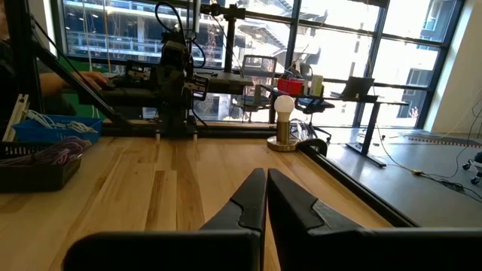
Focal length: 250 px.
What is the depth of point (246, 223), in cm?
6.0
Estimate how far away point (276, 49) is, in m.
3.603
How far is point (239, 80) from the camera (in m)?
1.124
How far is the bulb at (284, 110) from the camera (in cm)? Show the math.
Physical size ≈ 7.7 cm
Endpoints: (284, 95), (284, 121)
Apparent size = 121 - 95 = 26 px
Depth = focal length * physical size / apparent size = 250 * 7.7 / 26 = 74.0 cm
